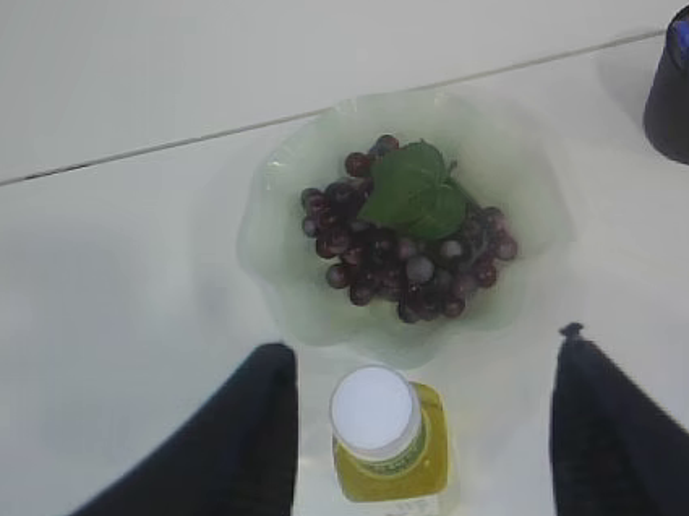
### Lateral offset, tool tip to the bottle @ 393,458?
left by 1.1 cm

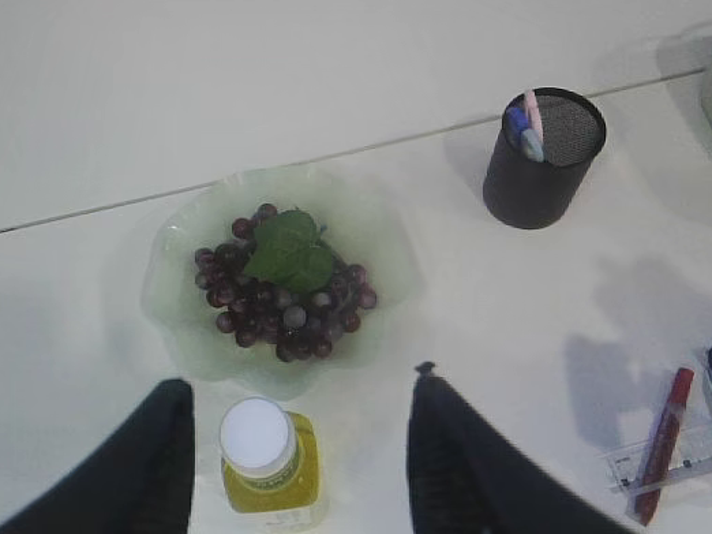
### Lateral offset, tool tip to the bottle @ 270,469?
left by 1.3 cm

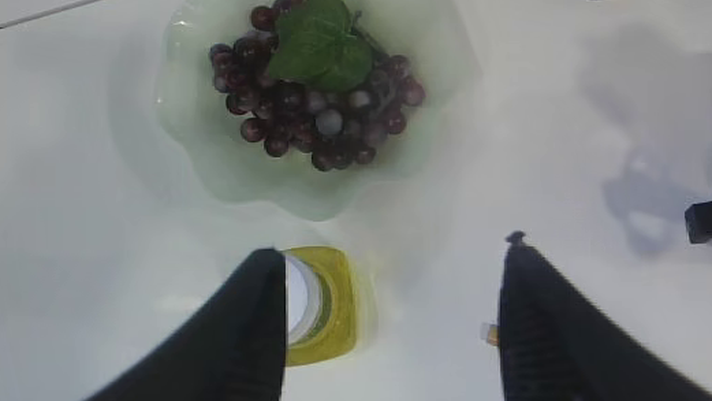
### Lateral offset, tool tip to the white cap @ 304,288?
left by 3.6 cm

